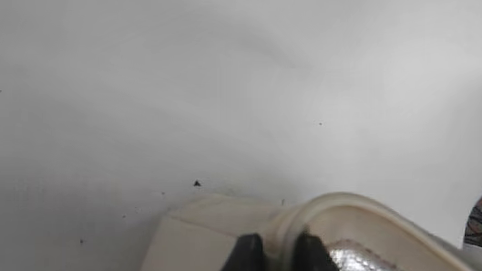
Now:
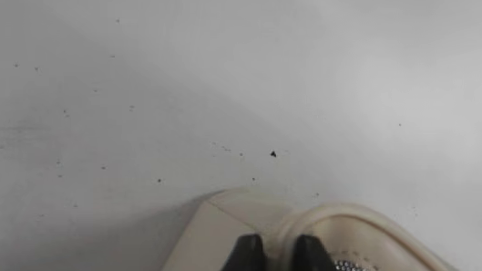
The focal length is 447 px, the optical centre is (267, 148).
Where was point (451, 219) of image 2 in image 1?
[392, 196]
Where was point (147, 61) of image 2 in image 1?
[44, 115]
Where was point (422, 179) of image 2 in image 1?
[354, 165]
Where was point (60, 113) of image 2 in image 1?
out of view
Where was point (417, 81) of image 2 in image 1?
[327, 72]
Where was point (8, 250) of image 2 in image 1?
out of view
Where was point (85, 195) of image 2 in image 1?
[8, 265]
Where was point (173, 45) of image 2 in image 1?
[68, 93]
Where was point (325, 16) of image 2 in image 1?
[220, 30]
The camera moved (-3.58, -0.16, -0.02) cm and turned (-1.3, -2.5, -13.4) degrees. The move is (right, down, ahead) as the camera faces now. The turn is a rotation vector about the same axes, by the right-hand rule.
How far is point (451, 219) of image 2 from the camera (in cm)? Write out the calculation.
Same point in image 1: (392, 196)
Lens distortion: small
Without the rotation = (392, 196) rotated by (1.3, 2.5, 13.4) degrees = (399, 217)
Shift in x = 399 − 451 = -52 px
Pixels from centre = 399 − 267 = 132 px
Depth = (focal length × move right − pixels from centre × move ahead) / shift = (447 × (-3.58) − 132 × (-0.02)) / (-52) = (-1600.26 − (-2.64)) / (-52) = -1597.62 / (-52) = 30.7 cm
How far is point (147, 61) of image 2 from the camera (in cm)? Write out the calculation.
Same point in image 1: (44, 115)
Lens distortion: small
Without the rotation = (44, 115) rotated by (1.3, 2.5, 13.4) degrees = (82, 58)
Shift in x = 82 − 147 = -65 px
Pixels from centre = 82 − 267 = -185 px
Depth = (focal length × move right − pixels from centre × move ahead) / shift = (447 × (-3.58) − (-185) × (-0.02)) / (-65) = (-1600.26 − 3.7) / (-65) = -1603.96 / (-65) = 24.7 cm
